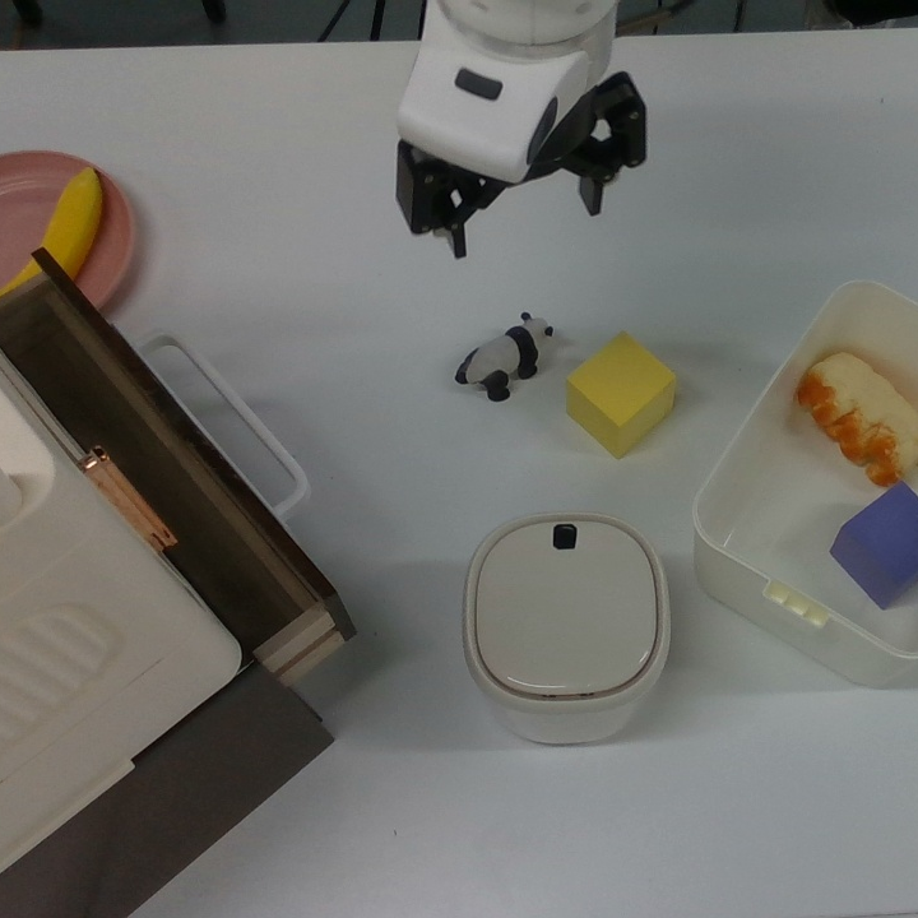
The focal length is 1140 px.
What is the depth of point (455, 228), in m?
0.675
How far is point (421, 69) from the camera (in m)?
0.517
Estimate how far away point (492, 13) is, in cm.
49.5
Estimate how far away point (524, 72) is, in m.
0.515
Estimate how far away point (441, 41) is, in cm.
51.7
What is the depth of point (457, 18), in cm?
50.8
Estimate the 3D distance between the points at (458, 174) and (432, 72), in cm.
14.0
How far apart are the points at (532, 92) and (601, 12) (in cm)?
4.7
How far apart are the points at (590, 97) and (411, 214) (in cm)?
13.0
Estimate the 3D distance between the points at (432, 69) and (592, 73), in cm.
7.8
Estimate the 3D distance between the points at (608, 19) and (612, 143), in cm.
16.8
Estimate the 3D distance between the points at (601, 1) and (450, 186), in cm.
19.2
